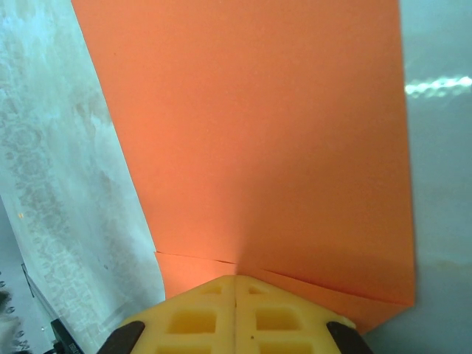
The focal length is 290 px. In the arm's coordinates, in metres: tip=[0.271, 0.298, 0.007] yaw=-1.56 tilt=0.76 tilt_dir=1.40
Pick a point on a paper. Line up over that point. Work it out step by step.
Paper: pixel (258, 133)
Spot straight below the gripper: (240, 288)
Error right in the picture ≈ 0.008 m
Error up in the picture ≈ 0.052 m
Picture right, in the arm's axes = (cos(yaw), sin(yaw)) = (cos(-1.56), sin(-1.56)) = (0.011, -1.000)
Picture up, in the arm's axes = (-sin(yaw), cos(yaw)) = (1.000, 0.011)
Move = error right × picture right + error up × picture up = 0.008 × (0.011, -1.000) + 0.052 × (1.000, 0.011) = (0.052, -0.007) m
Goal = tip + move = (0.271, 0.298) + (0.052, -0.007) = (0.323, 0.291) m
Length of the move = √(0.052² + (-0.007)²) = 0.052 m
Lined up before moving (within 0.02 m)? 0.052 ≥ 0.02, so no
